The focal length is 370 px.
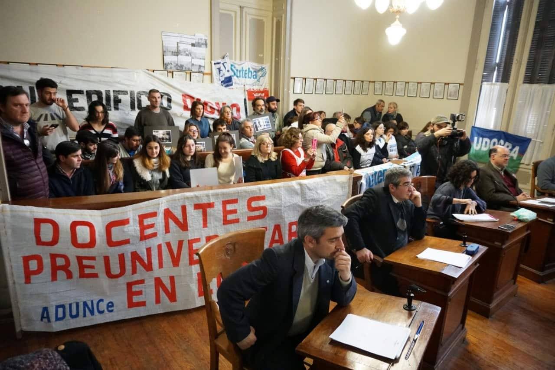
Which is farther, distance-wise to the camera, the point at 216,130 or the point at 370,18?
the point at 370,18

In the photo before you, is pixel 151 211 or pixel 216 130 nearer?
pixel 151 211

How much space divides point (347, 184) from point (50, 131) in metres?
3.30

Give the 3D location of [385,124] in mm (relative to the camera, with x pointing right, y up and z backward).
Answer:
(1812, 1014, -6203)

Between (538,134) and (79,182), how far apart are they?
728 cm

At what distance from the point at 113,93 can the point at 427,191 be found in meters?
4.51

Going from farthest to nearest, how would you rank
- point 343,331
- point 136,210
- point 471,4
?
point 471,4
point 136,210
point 343,331

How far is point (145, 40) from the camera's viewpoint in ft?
19.3

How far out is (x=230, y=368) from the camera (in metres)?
2.30

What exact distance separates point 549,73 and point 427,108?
228 centimetres

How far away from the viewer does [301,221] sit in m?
1.79

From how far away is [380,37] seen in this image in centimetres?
888

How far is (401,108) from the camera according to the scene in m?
8.73

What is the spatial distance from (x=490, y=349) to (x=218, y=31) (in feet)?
19.9

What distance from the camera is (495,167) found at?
4.15 metres

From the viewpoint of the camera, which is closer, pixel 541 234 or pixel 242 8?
pixel 541 234

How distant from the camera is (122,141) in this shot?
15.7 feet

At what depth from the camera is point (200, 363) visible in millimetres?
2312

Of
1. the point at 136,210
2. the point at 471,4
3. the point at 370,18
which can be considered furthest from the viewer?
the point at 370,18

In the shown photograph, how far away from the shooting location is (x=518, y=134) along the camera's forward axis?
6902mm

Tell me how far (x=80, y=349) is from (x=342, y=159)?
4.36 metres

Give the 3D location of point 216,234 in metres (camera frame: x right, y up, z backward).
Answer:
(-0.47, -0.38, -2.80)

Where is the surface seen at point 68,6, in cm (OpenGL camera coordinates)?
(-294, 252, -520)
